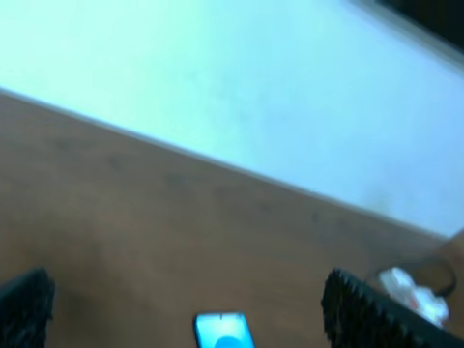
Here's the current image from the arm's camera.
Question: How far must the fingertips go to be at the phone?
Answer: ~13.0 inches

